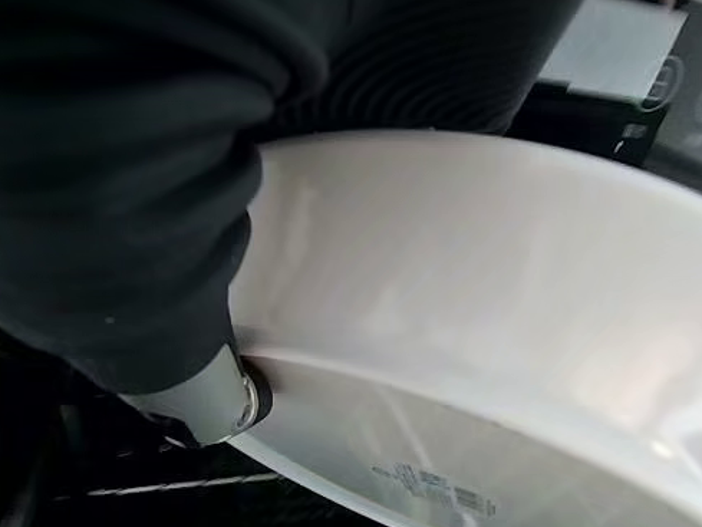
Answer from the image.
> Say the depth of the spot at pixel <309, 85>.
~7.1 cm.
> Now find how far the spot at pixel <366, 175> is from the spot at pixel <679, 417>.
~7.0 cm.
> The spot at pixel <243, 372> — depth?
~9.7 cm.
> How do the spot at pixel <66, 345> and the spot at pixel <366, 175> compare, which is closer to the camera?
The spot at pixel <66, 345>.
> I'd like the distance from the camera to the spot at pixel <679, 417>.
~7.9 cm.
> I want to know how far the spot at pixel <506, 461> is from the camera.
~9.9 cm.
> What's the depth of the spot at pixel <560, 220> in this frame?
~8.0 cm.
